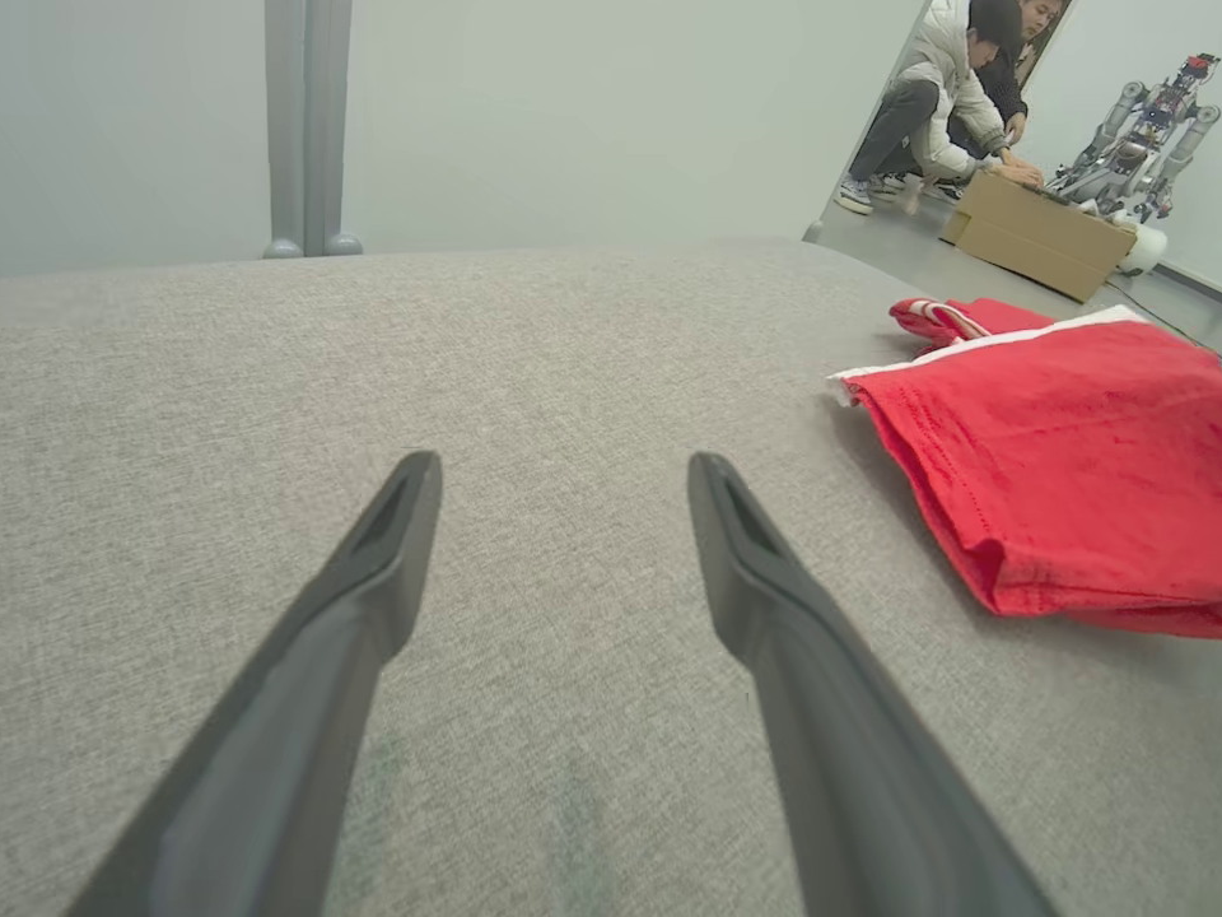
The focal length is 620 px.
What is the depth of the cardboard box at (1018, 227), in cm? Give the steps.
Real span ≈ 58.9 cm
Endpoints: (960, 202), (1113, 269)
Span in the image = √((1113 - 960)² + (269 - 202)²) = 167 px
Depth = focal length × real span / span in the image = 620 × 58.9 / 167 = 218.7 cm
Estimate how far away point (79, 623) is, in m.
0.147
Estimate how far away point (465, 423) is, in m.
0.237
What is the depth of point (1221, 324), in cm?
247.5
